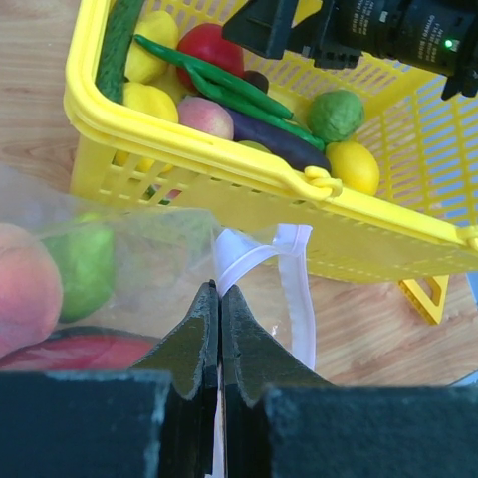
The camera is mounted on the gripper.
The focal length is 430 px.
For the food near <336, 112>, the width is 0.075 meters.
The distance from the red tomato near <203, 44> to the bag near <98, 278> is 0.298 meters.
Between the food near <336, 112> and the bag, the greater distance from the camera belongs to the food.
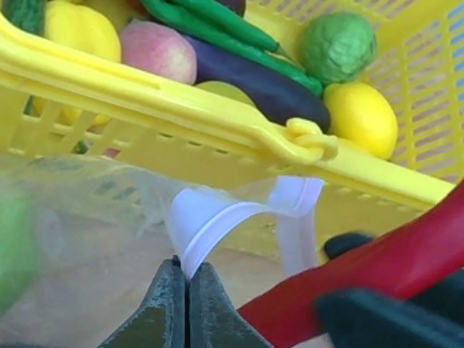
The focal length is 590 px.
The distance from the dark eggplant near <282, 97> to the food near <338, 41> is 0.093 meters.
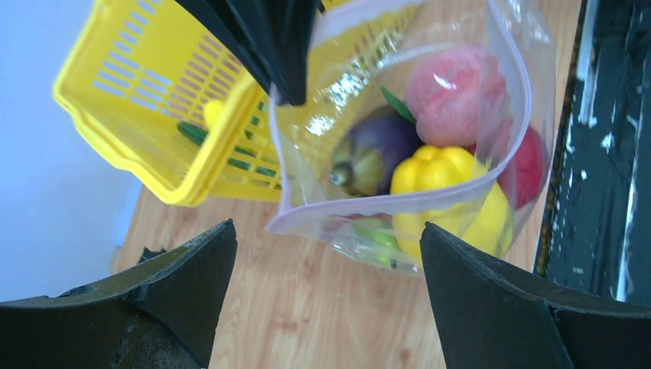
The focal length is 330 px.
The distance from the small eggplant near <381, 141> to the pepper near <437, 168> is 0.042 meters.
